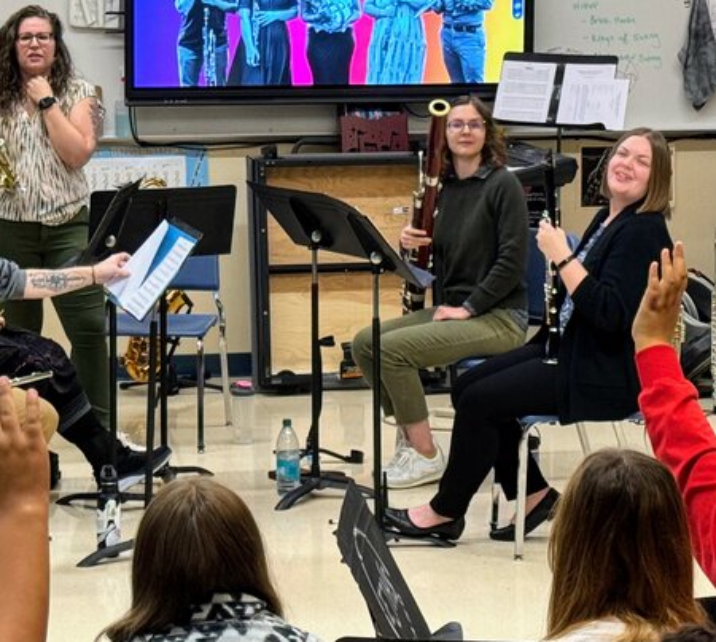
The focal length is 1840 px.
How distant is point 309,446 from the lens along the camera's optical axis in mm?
6356

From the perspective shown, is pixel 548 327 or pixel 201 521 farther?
pixel 548 327

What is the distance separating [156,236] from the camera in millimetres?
5544

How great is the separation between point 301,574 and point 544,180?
7.02 feet

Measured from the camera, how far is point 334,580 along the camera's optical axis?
214 inches

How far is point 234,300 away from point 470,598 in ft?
11.0

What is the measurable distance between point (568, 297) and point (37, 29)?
2266mm

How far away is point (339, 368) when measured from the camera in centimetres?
817

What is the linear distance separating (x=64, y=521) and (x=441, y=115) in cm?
188

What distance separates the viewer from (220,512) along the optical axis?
9.22ft

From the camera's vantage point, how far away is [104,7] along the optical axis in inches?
317

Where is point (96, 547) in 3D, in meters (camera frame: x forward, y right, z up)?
(5.81, -0.83, -0.71)

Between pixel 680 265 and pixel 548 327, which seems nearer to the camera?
pixel 680 265

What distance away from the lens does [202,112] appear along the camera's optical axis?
8241 millimetres

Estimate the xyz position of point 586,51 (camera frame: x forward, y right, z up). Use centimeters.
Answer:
(842, 105, 123)

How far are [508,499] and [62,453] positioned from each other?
1.86 m

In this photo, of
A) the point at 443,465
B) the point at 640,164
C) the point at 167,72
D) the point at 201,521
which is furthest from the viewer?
the point at 167,72

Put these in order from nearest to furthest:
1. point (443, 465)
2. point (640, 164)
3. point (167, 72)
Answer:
point (640, 164)
point (443, 465)
point (167, 72)

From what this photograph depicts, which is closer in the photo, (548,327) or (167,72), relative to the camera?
(548,327)

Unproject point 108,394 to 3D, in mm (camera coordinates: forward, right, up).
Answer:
(6452, -876, -258)

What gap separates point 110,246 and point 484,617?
5.22 feet

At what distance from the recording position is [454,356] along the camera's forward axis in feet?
20.1

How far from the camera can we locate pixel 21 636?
5.26ft
